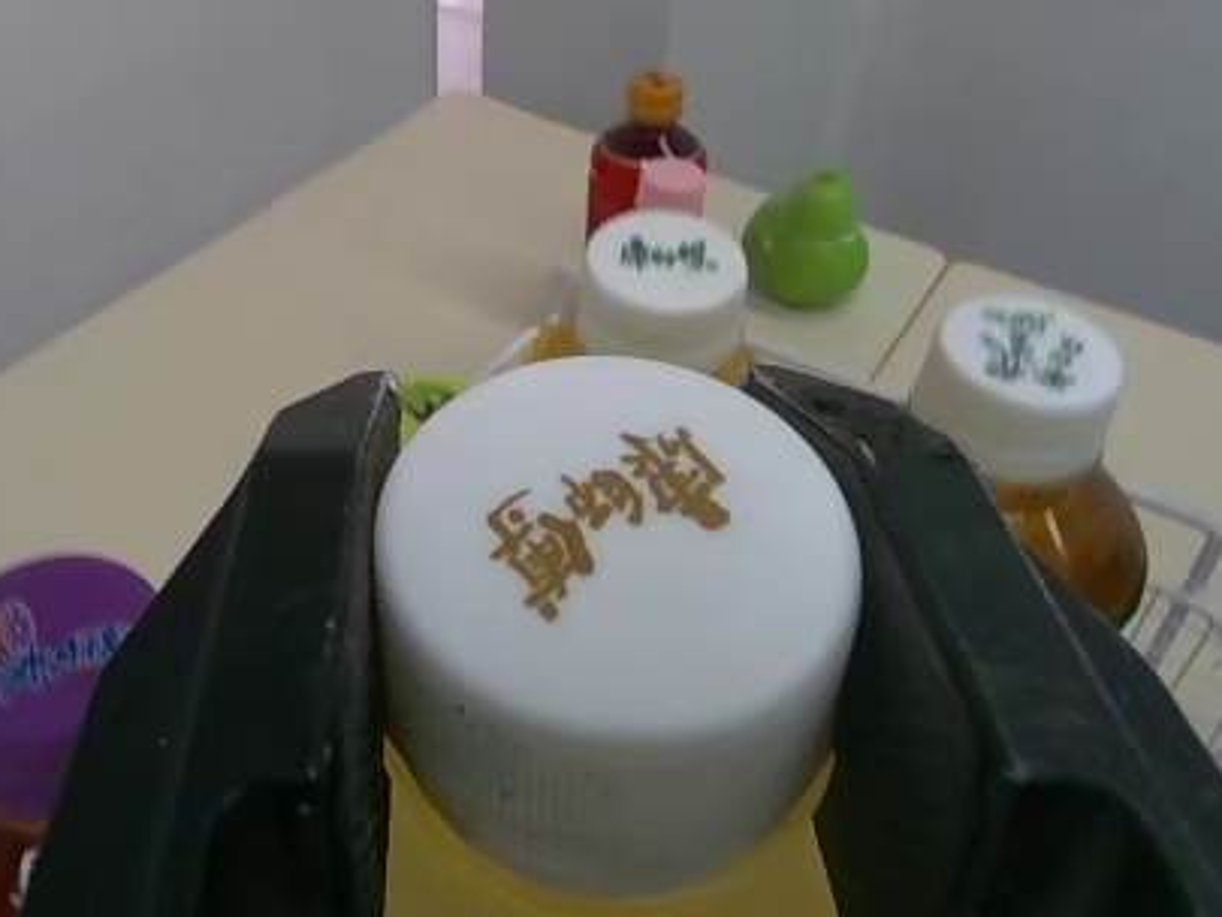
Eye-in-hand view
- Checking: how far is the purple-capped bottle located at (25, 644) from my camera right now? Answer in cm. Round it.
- around 16 centimeters
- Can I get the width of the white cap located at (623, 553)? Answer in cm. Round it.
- around 3 centimeters
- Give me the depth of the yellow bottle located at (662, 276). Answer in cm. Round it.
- around 23 centimeters
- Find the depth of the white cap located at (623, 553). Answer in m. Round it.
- around 0.07 meters
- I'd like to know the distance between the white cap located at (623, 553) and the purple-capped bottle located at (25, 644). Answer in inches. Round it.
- around 4 inches
